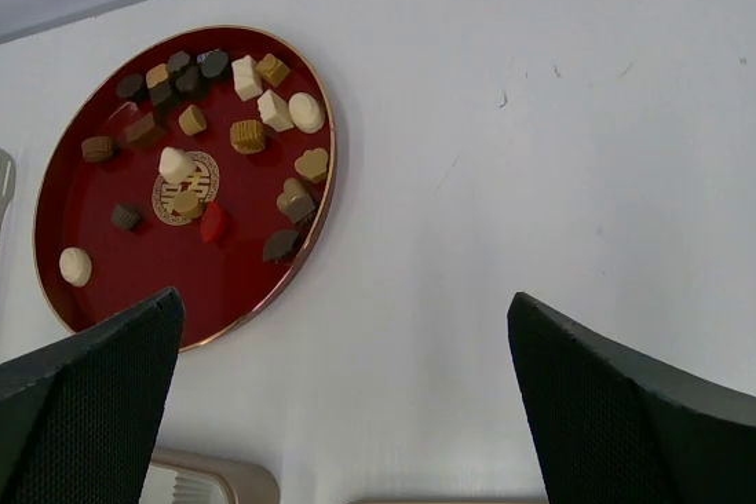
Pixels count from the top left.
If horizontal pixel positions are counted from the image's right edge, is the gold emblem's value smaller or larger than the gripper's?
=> Larger
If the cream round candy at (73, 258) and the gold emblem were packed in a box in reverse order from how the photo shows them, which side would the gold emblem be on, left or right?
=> Left
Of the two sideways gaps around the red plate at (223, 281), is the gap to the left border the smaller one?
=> Yes
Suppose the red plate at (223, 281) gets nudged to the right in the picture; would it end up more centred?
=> Yes
